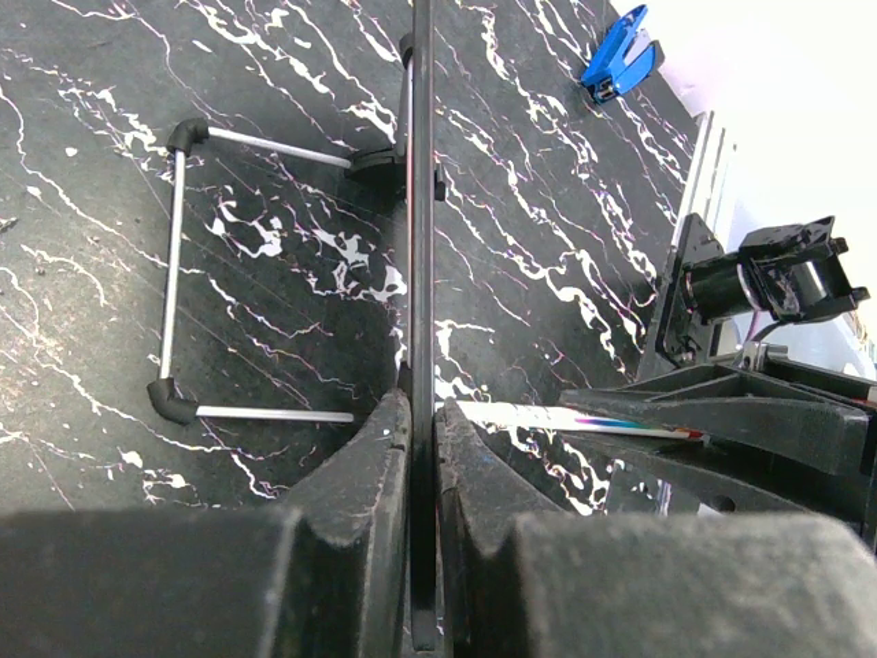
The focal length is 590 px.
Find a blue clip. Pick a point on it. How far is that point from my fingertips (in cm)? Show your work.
Where the fingertips would meet: pixel (421, 406), depth ≈ 14.9 cm
Blue clip: pixel (628, 58), depth ≈ 60.6 cm
Forward = object depth − fingertip depth = 60.6 − 14.9 = 45.7 cm
Right of the fingertips ≈ 20.6 cm
Down from the fingertips ≈ -30.3 cm
Straight-line distance = √(forward² + right² + down²) = √(45.7² + 20.6² + (-30.3)²) = 58.6 cm
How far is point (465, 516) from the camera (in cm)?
7.3
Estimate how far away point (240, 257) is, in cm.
31.6
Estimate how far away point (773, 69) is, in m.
0.674
